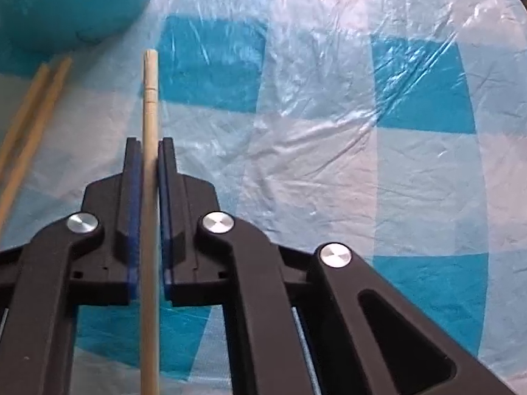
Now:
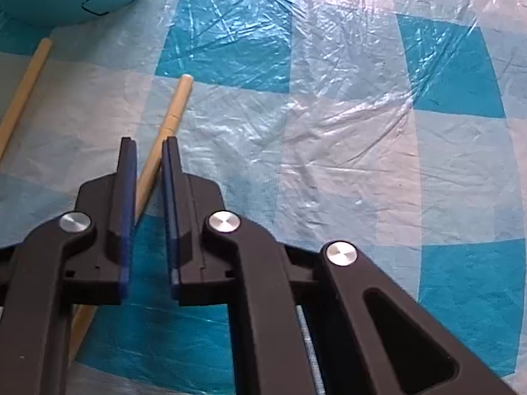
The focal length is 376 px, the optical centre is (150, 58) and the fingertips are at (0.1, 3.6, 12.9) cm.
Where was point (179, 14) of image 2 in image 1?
[163, 40]
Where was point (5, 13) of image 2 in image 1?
[11, 41]
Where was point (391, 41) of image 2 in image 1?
[361, 61]
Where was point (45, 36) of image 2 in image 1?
[44, 62]
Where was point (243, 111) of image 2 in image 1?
[212, 130]
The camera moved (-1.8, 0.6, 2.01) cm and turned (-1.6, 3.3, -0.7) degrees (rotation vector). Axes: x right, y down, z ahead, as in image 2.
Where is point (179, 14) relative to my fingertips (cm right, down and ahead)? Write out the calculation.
Match in image 1: (163, 40)
Lens distortion: small
Corrected for the turn = (163, 40) rotated by (1.6, -3.3, 0.7) degrees = (142, 29)
Disparity in x = 142 − 179 = -37 px
Pixels from centre = 142 − 150 = -8 px
Depth = (focal length × move right − pixels from centre × move ahead) / disparity = (376 × (-1.8) − (-8) × 2.01) / (-37) = (-676.8 − (-16.08)) / (-37) = -660.72 / (-37) = 17.9 cm
Right of the camera = (x − centre x) × depth / focal length = (179 − 150) × 17.9 / 376 = 1.4 cm
Down from the camera = (y − centre y) × depth / focal length = (14 − 58) × 17.9 / 376 = -2.1 cm
Offset = (right, down, depth) − fingertips = (1.4, -2.1, 17.9) − (0.1, 3.6, 12.9) = (1.3, -5.7, 5.0) cm
Between the fingers? no
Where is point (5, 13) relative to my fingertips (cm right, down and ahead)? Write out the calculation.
Match in image 1: (11, 41)
Lens distortion: small
Corrected for the turn = (11, 41) rotated by (1.6, -3.3, 0.7) degrees = (-14, 28)
Disparity in x = -14 − 5 = -19 px
Pixels from centre = -14 − 150 = -164 px
Depth = (focal length × move right − pixels from centre × move ahead) / disparity = (376 × (-1.8) − (-164) × 2.01) / (-19) = (-676.8 − (-329.64)) / (-19) = -347.16 / (-19) = 18.3 cm
Right of the camera ≈ -7.5 cm
Down from the camera ≈ -2.3 cm
Offset = (right, down, depth) − fingertips = (-7.5, -2.3, 18.3) − (0.1, 3.6, 12.9) = (-7.6, -5.9, 5.4) cm
Between the fingers? no
